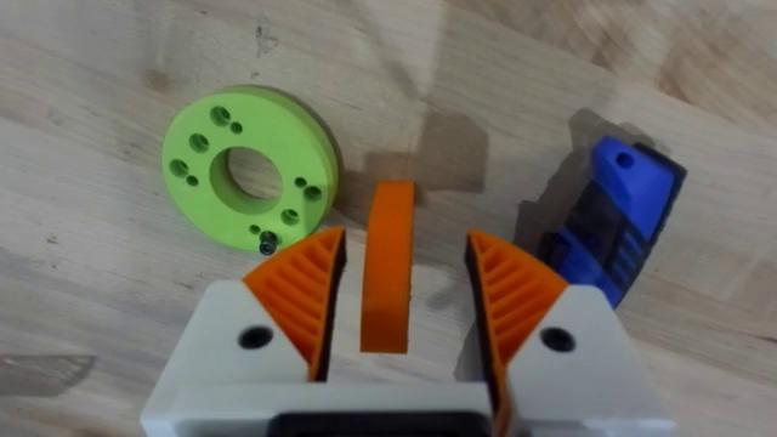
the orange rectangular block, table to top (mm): 95
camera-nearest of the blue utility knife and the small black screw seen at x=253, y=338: small black screw
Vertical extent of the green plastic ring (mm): 21
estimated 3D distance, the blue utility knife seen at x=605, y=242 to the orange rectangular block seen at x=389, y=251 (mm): 112
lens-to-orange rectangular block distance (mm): 179
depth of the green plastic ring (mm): 223
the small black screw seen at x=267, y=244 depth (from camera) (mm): 240
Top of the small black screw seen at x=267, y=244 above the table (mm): 28
